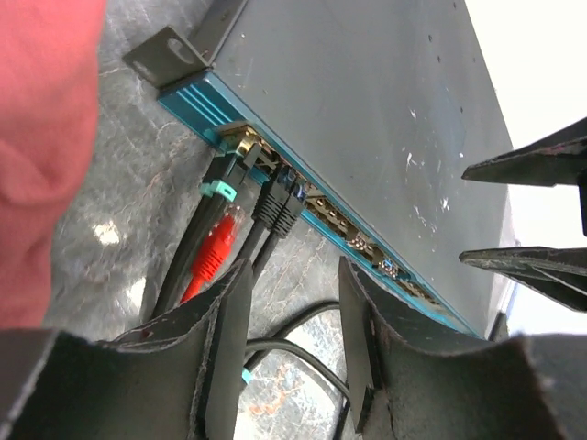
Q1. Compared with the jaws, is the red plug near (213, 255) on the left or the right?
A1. I'd say left.

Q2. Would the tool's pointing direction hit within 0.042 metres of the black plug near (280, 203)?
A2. yep

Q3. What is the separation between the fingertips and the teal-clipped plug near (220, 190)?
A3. I'd put it at 2.0 inches.

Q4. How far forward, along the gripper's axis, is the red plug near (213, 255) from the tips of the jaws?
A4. Looks like 1.0 inches.

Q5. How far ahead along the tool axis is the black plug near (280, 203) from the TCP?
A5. The black plug near (280, 203): 1.9 inches.

